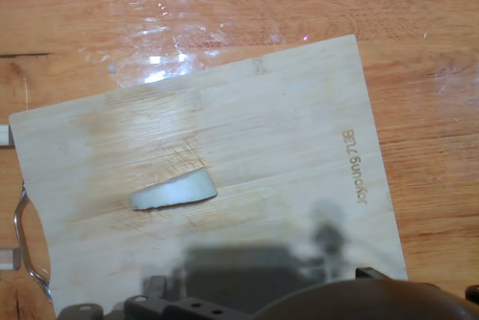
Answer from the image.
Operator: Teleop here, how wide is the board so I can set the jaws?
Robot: 215 mm
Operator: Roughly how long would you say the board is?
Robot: 322 mm
